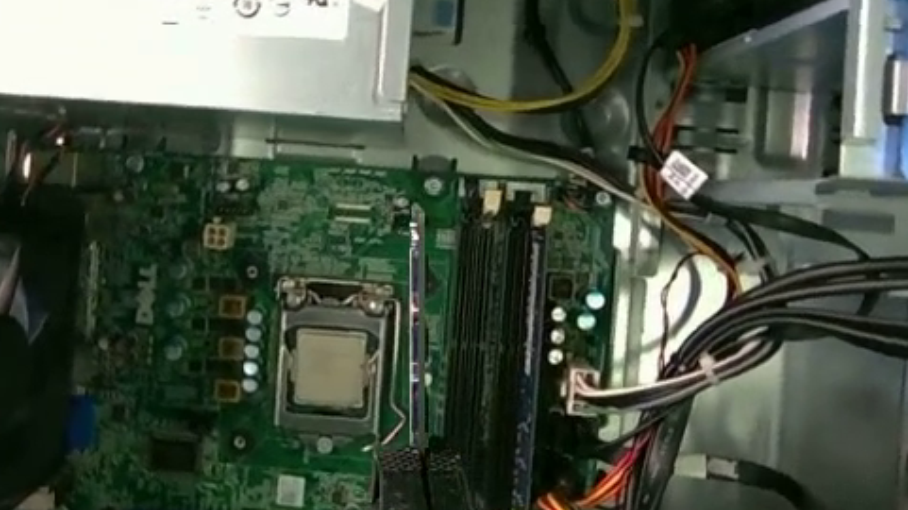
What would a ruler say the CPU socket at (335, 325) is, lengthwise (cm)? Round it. I make the CPU socket at (335, 325) about 7 centimeters.
